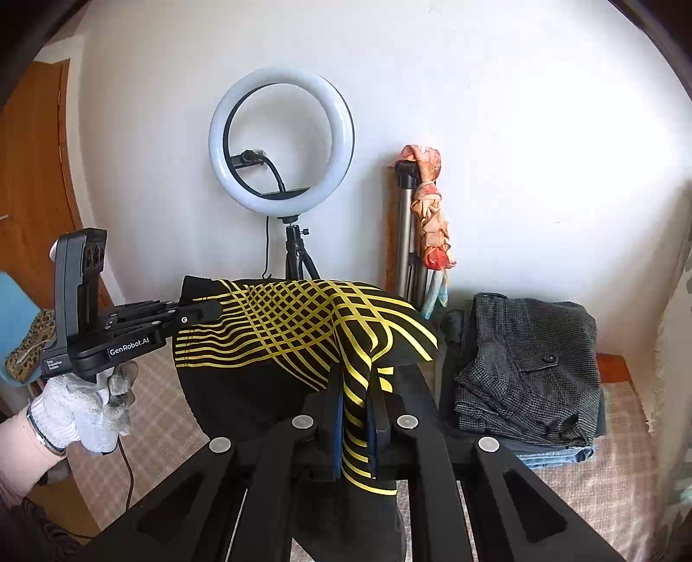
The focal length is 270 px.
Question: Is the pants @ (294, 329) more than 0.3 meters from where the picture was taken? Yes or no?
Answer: No

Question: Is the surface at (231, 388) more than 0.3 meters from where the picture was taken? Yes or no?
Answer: No

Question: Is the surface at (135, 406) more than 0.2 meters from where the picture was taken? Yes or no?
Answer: Yes

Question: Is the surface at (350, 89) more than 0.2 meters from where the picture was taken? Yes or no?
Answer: Yes

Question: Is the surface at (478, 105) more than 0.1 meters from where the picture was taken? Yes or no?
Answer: Yes

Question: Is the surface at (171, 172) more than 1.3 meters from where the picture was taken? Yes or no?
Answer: No

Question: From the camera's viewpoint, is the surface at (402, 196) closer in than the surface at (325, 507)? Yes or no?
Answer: No

